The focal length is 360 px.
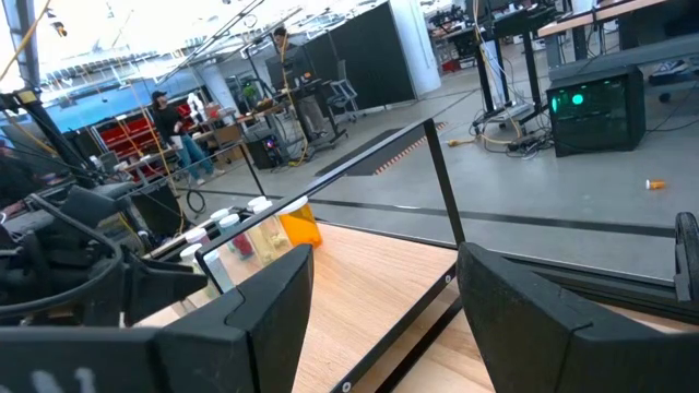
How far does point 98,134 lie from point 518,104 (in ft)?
14.606

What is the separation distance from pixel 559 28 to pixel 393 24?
2.343 meters

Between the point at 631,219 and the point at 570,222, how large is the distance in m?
0.240

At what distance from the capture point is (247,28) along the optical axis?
14.699 ft

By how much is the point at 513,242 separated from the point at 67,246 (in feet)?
5.825

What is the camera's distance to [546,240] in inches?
65.55

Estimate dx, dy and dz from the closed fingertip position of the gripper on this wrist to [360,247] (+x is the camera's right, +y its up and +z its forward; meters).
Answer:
(0.000, -0.041, 0.310)

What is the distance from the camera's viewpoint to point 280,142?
4.103m

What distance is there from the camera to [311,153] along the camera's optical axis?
4.251 metres

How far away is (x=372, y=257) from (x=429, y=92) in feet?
15.540

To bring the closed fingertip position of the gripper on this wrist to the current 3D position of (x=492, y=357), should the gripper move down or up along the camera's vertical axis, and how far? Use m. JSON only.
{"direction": "down", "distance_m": 0.020}

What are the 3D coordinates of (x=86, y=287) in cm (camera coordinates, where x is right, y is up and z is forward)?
(-19.3, -6.6, 25.4)

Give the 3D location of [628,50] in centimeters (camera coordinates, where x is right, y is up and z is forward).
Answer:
(161.8, 85.6, 204.7)

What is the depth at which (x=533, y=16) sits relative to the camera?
2502mm

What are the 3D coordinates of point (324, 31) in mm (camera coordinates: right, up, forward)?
(-346, 2110, 4475)

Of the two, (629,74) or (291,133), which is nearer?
(629,74)

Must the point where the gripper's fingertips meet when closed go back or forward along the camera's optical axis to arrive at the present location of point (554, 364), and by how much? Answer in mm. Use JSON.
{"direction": "back", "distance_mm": 48}

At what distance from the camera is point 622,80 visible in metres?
2.004

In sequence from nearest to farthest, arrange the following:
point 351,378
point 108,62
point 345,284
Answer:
point 351,378, point 345,284, point 108,62

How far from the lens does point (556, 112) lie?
2.304 metres

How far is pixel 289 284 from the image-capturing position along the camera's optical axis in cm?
7.9

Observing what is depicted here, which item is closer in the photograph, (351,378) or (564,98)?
(351,378)

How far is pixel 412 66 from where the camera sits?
14.503 feet

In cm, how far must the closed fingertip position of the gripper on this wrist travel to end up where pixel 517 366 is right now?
4.6

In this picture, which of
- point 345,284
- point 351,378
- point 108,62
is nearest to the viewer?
point 351,378

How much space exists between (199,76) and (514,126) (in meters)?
3.814
